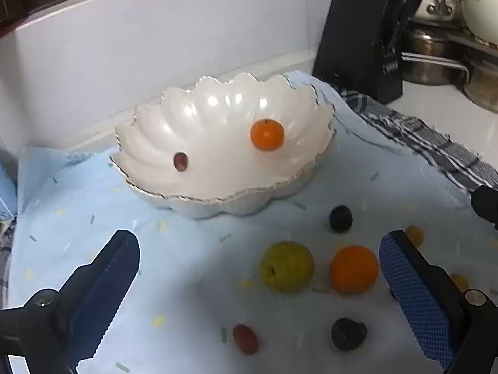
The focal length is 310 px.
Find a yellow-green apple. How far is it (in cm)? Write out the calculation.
Location: (287, 267)
Opposite edges: (258, 267), (315, 267)
Size in pixels = 315 - 258 = 57 px
True size ≈ 4.9 cm
Distance = focal length · true size / size in pixels = 310 · 4.9 / 57 = 26.6 cm
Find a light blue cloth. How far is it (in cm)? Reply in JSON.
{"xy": [182, 360], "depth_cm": 21.3}
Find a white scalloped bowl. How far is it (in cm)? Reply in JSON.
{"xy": [222, 202], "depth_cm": 28.8}
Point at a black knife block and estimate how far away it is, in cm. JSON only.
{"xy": [364, 40], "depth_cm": 46.2}
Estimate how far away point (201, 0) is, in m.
0.454
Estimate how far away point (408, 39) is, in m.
0.539
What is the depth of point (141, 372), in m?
0.200
